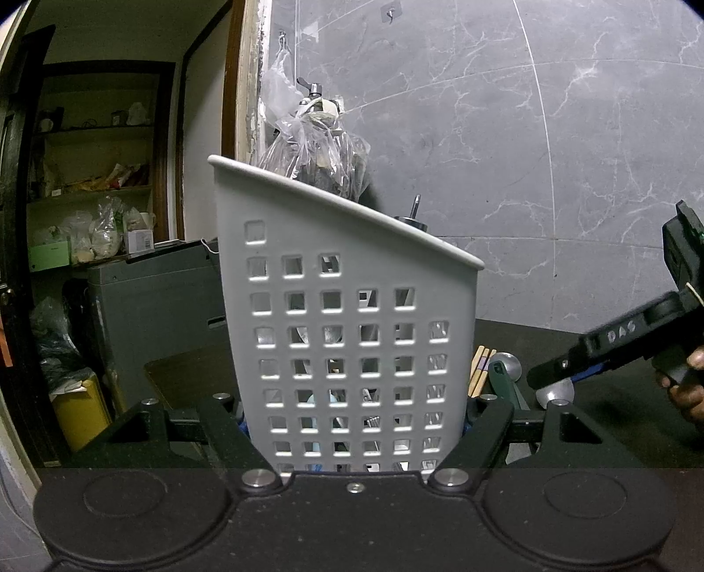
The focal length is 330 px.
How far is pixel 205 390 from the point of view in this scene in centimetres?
31.3

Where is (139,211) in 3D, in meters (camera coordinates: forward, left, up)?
(1.524, 1.218, 0.535)

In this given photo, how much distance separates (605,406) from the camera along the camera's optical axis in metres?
0.226

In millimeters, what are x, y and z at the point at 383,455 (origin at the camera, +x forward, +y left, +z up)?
(103, -10, -51)

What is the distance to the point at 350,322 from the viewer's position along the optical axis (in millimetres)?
91

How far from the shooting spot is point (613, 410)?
217 mm

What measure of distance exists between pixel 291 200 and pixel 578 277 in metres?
0.494

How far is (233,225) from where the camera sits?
0.085 meters

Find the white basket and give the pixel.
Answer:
(347, 334)

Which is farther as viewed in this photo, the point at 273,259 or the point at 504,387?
the point at 504,387

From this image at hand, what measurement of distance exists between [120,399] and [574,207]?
1.343 metres

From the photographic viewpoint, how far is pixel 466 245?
54.8 cm

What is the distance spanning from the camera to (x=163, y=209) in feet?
5.178

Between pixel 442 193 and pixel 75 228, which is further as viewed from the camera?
pixel 75 228

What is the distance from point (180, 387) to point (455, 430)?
0.314 m

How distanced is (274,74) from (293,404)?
83.9 centimetres

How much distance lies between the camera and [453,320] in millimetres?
92

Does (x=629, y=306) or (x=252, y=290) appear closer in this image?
(x=252, y=290)
